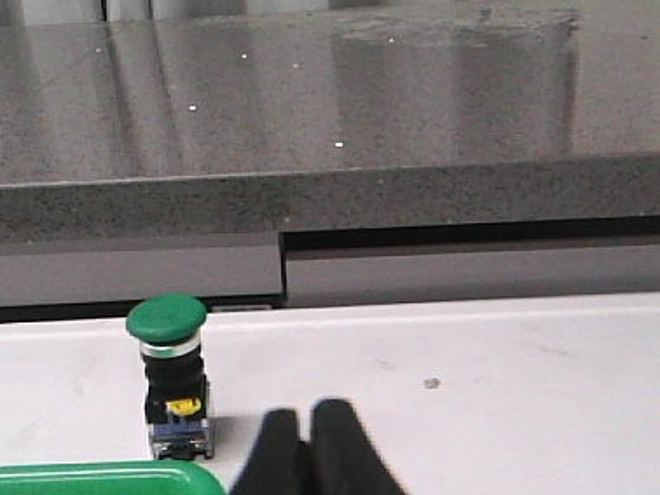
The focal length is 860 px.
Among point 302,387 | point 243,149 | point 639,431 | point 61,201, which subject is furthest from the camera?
point 243,149

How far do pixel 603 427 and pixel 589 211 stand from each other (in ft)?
0.468

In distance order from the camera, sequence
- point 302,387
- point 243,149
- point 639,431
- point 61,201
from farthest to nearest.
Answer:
point 243,149 → point 61,201 → point 302,387 → point 639,431

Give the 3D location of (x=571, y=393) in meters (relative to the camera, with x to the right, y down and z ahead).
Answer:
(0.129, 0.078, 0.466)

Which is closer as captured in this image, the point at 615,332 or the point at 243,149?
the point at 615,332

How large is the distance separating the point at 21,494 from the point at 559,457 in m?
0.249

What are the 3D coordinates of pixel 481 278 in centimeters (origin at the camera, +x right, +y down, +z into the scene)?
(9.8, 2.0, 56.1)

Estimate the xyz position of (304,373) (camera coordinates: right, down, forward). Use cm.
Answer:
(-1.5, 7.2, 49.3)

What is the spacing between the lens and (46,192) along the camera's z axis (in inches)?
20.45

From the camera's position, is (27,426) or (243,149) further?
(243,149)

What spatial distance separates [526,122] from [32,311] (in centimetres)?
35.4

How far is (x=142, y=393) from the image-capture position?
1.586 ft

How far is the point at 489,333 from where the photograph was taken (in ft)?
1.725

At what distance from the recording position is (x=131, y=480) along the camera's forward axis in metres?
0.379

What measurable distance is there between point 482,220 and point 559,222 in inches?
2.27

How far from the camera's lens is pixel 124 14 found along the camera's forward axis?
1.075m

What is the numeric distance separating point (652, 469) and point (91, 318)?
35.3cm

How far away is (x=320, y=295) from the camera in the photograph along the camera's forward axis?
0.566m

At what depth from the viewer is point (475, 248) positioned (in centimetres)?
55.5

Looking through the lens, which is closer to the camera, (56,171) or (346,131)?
(56,171)

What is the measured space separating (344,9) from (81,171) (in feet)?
2.009

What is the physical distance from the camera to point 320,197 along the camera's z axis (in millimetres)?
522

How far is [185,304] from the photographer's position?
41.3cm
